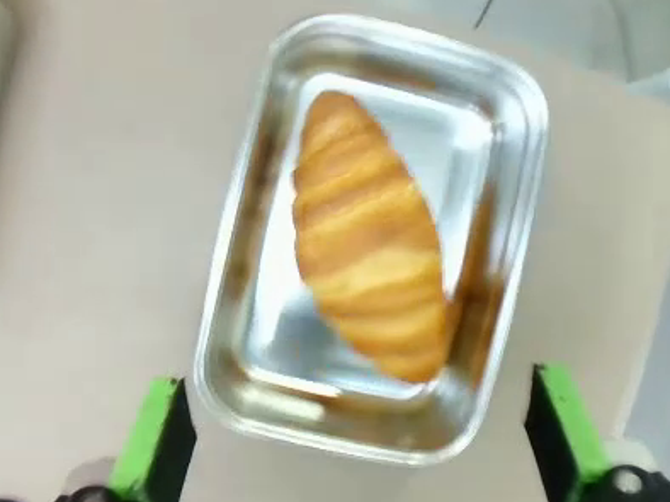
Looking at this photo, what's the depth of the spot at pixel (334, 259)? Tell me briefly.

Around 26.5 cm.

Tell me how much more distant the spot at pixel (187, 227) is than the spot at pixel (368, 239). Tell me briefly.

4.1 cm.

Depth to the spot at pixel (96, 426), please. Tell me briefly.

I'd say 30.7 cm.

